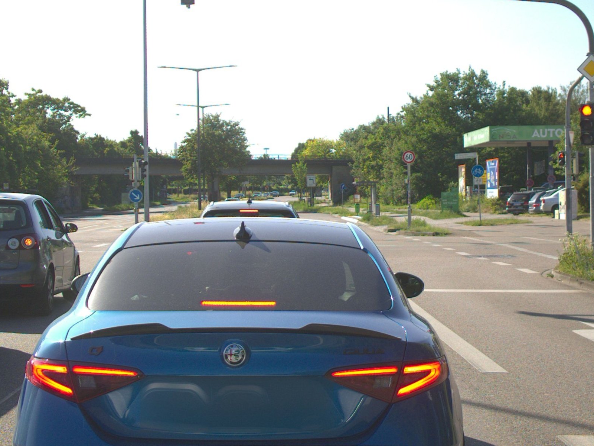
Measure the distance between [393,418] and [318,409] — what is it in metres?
0.30

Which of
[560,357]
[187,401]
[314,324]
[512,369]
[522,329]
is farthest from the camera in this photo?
[522,329]

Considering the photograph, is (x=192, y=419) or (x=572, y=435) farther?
(x=572, y=435)

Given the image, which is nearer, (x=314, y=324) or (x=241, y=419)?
(x=241, y=419)

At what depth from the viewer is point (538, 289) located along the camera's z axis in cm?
2165

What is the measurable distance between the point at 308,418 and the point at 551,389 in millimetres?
6064

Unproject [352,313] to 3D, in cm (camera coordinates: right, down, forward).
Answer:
(21, 33, 473)

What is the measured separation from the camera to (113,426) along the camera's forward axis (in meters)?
4.63

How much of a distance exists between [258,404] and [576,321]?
12.3 m

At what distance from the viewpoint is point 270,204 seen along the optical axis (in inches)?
625

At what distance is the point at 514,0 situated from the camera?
80.9 feet

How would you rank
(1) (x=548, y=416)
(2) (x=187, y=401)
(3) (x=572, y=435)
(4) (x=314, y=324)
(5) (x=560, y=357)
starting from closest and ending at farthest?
(2) (x=187, y=401) < (4) (x=314, y=324) < (3) (x=572, y=435) < (1) (x=548, y=416) < (5) (x=560, y=357)

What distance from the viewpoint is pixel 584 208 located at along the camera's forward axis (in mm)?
60190

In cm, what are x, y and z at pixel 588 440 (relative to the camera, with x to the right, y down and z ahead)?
(188, 139, 822)

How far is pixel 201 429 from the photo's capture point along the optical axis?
15.1 feet

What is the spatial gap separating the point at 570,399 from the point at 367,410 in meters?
5.69

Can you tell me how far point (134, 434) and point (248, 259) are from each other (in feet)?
2.57

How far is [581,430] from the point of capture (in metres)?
8.55

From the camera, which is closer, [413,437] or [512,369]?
[413,437]

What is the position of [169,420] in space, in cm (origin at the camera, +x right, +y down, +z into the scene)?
(-45, 69, 449)

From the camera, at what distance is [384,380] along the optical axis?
464 cm

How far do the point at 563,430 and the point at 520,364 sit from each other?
133 inches

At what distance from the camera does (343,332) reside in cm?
478
